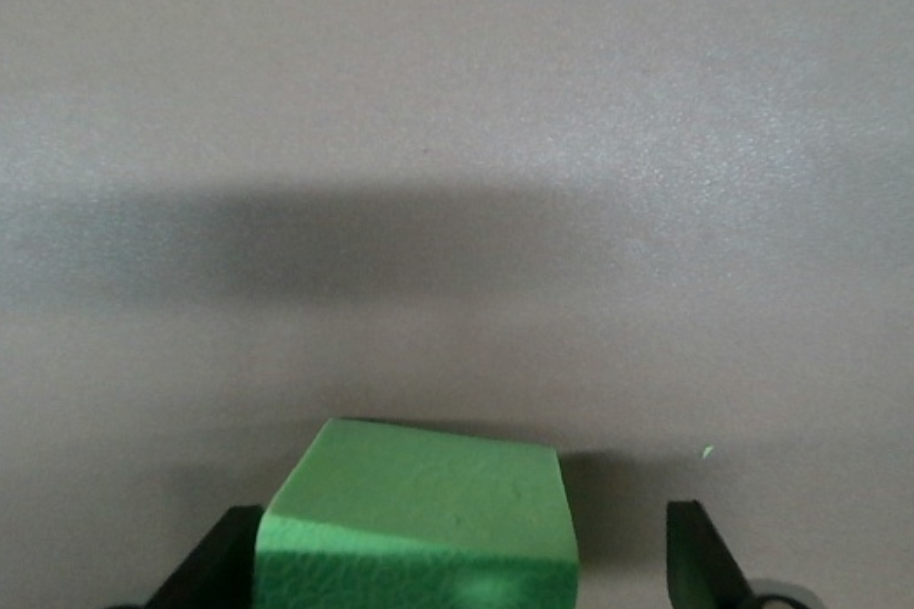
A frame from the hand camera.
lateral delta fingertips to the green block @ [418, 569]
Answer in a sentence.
I'd say 0.7 cm to the left.
